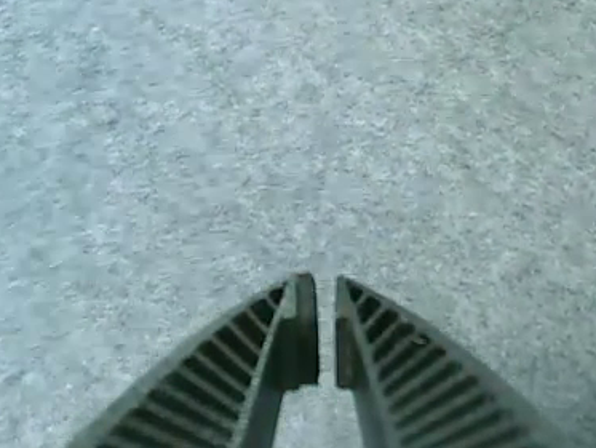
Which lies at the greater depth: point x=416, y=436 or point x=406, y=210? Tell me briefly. Of point x=416, y=436 and point x=406, y=210, the more distant from the viewpoint is point x=406, y=210.
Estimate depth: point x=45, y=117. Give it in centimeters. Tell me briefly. Point x=45, y=117 sits 35.1 centimetres from the camera.
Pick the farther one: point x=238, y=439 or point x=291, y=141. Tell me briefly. Of point x=238, y=439 and point x=291, y=141, the more distant from the viewpoint is point x=291, y=141.
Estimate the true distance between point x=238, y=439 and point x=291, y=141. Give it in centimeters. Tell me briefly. A string stretched from point x=238, y=439 to point x=291, y=141 would measure 25.0 centimetres.
